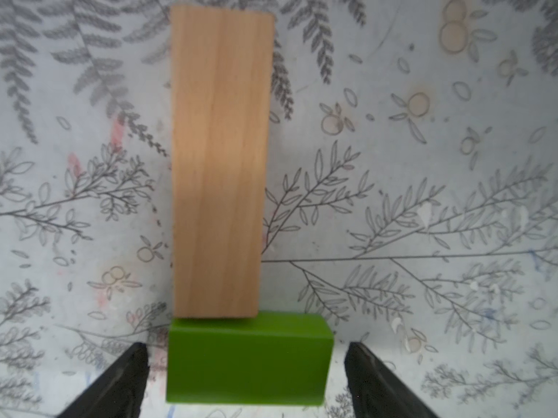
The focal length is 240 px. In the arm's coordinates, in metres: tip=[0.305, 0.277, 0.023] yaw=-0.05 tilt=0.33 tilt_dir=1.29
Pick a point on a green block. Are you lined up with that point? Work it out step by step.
Green block: pixel (261, 359)
Going straight down, the gripper lands at: (248, 356)
Gap right in the picture: about 0.004 m
Gap up in the picture: about 0.002 m
Picture right, in the arm's axes = (cos(yaw), sin(yaw)) = (cos(-0.05), sin(-0.05)) = (0.999, -0.050)
Picture up, in the arm's axes = (-sin(yaw), cos(yaw)) = (0.050, 0.999)
Move = gap right * picture right + gap up * picture up = 0.004 * (0.999, -0.050) + 0.002 * (0.050, 0.999) = (0.004, 0.002) m
Goal = tip + move = (0.305, 0.277) + (0.004, 0.002) = (0.309, 0.279) m
Distance to move = sqrt(0.004^2 + 0.002^2) = 0.004 m
Lined up (within 0.02 m)? 0.004 < 0.02, so yes
